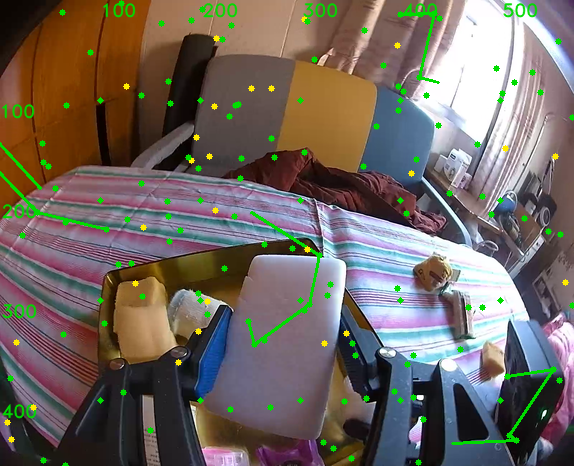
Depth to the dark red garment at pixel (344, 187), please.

Roughly 0.58 m

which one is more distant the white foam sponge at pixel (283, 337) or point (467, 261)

Point (467, 261)

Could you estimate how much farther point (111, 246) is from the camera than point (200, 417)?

Roughly 0.12 m

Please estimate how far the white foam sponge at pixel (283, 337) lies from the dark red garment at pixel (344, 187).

Roughly 0.56 m

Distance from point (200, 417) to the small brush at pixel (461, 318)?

Roughly 0.44 m

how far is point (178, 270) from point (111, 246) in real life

Roughly 0.16 m

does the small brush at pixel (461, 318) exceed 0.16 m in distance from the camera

Yes

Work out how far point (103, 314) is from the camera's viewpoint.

Roughly 0.17 m

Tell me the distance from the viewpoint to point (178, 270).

Roughly 0.25 m

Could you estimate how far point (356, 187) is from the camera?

Roughly 0.58 m

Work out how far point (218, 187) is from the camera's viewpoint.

Roughly 0.44 m

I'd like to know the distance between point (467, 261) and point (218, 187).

Roughly 0.72 m

